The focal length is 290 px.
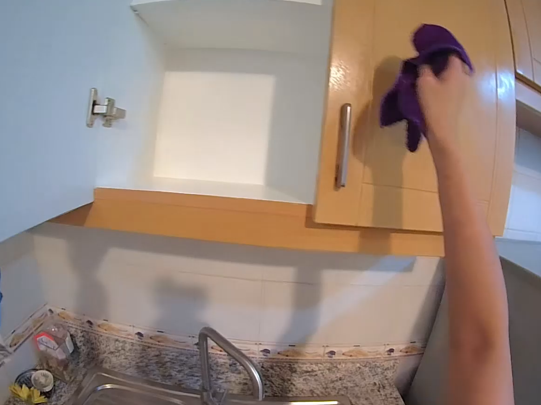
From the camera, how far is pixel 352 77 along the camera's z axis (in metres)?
0.364

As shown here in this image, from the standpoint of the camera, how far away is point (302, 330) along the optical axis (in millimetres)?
766

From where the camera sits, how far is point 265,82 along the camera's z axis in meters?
0.690

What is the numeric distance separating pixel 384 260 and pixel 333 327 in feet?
0.820

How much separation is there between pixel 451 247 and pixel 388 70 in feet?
0.882

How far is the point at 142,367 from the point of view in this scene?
753mm

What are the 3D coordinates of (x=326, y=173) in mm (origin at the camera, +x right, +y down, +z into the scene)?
(76, -40, 385)

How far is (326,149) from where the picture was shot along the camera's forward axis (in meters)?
0.384

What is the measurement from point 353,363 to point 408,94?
2.658ft

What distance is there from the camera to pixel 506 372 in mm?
153

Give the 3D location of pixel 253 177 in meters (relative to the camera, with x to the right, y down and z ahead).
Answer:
(-0.041, -0.059, 0.689)

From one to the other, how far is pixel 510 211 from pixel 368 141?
77.3 centimetres

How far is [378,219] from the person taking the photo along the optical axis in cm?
39.3

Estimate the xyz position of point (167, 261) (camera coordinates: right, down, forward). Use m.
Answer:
(-0.282, 0.156, 0.728)

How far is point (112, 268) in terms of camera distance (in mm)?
723

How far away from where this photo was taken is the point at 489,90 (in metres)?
0.370
